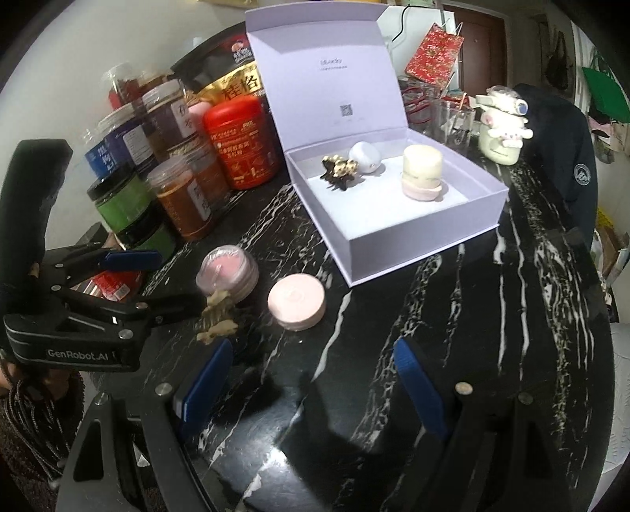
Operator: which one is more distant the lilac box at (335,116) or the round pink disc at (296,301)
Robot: The lilac box.
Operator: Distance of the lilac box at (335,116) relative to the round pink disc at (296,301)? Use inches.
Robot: 11.5 inches.
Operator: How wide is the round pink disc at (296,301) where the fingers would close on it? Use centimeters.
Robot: 5.0 centimeters.
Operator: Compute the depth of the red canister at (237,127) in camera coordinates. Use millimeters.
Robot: 303 millimeters.
